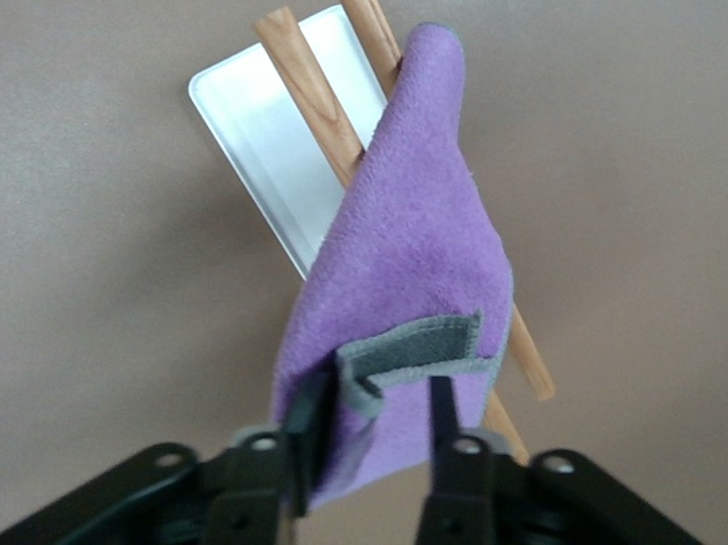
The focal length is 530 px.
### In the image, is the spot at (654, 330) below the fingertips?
no

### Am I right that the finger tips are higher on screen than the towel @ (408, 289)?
no

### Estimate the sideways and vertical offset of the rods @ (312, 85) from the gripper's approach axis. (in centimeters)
2.5 centimeters left; 11.0 centimeters up

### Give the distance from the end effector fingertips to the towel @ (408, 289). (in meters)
~0.044 meters

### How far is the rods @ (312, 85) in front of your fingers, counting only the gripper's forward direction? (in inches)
~1.2 inches

